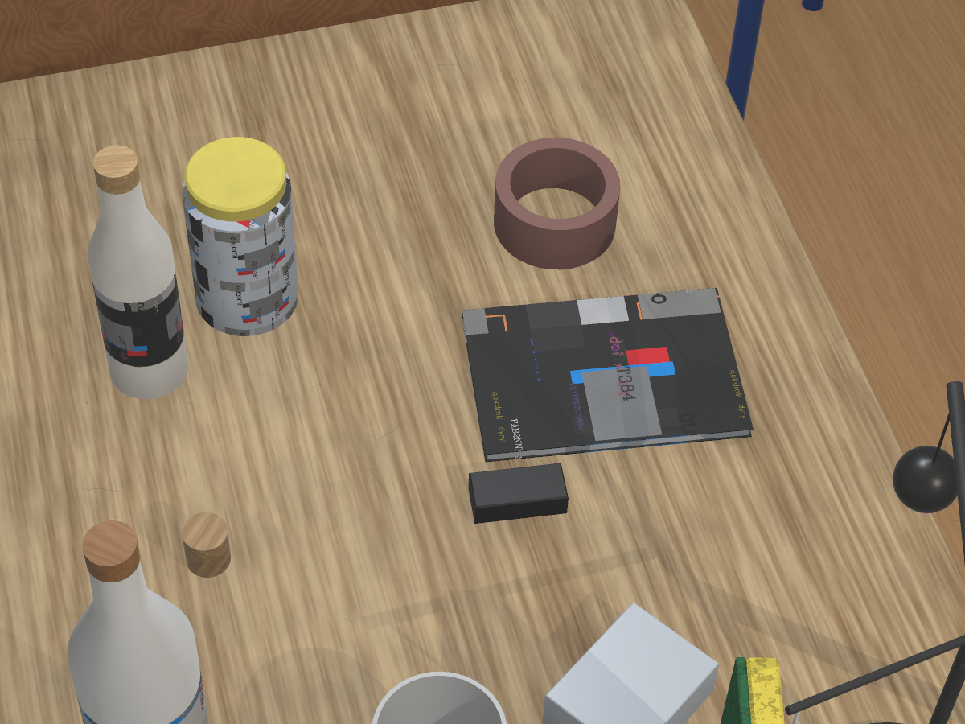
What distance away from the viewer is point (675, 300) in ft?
5.498

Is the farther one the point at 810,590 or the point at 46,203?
the point at 46,203

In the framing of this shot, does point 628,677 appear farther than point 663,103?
No

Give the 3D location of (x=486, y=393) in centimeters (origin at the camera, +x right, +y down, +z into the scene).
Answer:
(0.3, 2.4, 161.5)

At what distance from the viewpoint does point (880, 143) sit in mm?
2654

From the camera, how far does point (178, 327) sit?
5.188ft

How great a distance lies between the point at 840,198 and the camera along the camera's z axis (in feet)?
8.520

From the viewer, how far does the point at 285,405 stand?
161.7 cm

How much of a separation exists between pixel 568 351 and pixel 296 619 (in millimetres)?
306

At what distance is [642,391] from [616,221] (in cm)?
17.1

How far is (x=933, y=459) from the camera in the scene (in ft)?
4.377

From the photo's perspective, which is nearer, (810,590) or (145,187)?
(810,590)

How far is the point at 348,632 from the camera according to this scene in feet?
4.915

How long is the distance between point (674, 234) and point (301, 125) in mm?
328

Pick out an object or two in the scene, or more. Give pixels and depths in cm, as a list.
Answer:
- jar (240, 236): 155.6 cm
- cylinder (206, 545): 149.7 cm

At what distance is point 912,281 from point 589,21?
31.03 inches

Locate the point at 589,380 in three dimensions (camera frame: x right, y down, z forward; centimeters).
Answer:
(8.2, 1.4, 162.6)

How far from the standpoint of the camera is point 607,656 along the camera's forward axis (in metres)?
1.446
